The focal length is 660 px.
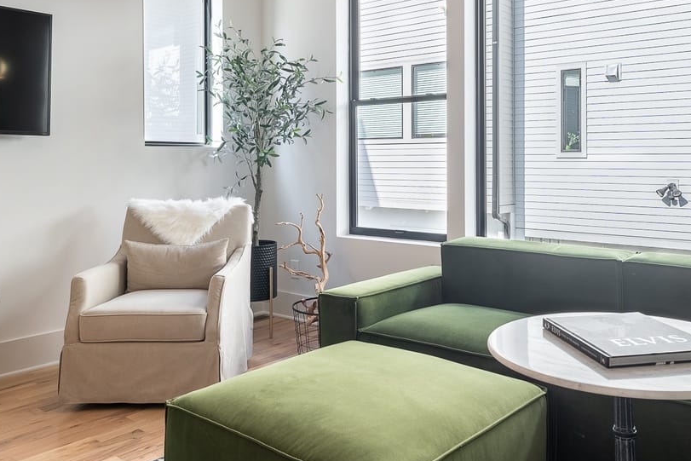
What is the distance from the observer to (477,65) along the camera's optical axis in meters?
3.72

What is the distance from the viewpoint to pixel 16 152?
141 inches

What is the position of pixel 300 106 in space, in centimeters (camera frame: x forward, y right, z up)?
(439, -30, 85)

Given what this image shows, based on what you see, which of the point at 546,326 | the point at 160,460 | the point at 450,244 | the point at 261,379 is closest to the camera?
the point at 546,326

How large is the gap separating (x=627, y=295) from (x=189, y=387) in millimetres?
1965

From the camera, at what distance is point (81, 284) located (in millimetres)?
3191

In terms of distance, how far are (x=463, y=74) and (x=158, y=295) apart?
2.01m

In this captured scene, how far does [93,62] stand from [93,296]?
144cm

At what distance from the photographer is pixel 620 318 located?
1791 millimetres

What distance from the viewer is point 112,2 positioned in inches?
154

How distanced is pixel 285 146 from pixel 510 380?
9.50 feet

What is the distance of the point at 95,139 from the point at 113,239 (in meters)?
0.60

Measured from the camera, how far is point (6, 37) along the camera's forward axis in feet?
11.3

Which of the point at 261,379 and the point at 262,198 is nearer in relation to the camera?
the point at 261,379

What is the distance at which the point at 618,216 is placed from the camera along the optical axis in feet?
10.8

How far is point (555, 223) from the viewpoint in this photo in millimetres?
3558

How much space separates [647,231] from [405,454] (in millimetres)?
2085

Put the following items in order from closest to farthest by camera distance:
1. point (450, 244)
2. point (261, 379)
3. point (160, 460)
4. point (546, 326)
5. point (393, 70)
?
point (546, 326), point (261, 379), point (160, 460), point (450, 244), point (393, 70)

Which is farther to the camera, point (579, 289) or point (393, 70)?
point (393, 70)

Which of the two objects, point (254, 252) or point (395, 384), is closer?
point (395, 384)

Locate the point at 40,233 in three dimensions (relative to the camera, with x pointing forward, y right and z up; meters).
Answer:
(3.73, -1.65, 0.00)

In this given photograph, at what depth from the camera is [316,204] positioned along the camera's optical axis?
4514 millimetres

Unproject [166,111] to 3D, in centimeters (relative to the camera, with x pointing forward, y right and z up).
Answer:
(429, -115, 79)
